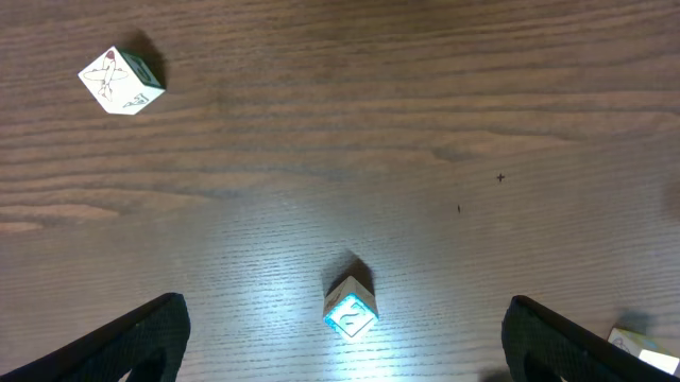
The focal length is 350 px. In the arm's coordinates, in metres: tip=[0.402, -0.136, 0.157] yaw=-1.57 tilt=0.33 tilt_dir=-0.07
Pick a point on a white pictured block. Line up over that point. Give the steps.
White pictured block: pixel (635, 344)
Where the gripper would land: (336, 206)
Offset right in the picture ≈ 0.225 m
Offset up in the picture ≈ -0.098 m
Picture right, in the arm's axes = (cos(yaw), sin(yaw)) = (cos(-1.57), sin(-1.57)) = (0.001, -1.000)
Picture up, in the arm's axes = (-sin(yaw), cos(yaw)) = (1.000, 0.001)
Move = offset right * picture right + offset up * picture up = 0.225 * (0.001, -1.000) + (-0.098) * (1.000, 0.001) = (-0.098, -0.225) m
Goal = tip + move = (0.402, -0.136) + (-0.098, -0.225) = (0.304, -0.361) m
Length of the move = sqrt((-0.098)^2 + (-0.225)^2) = 0.245 m
Already lined up (within 0.02 m)? 0.245 >= 0.02, so no
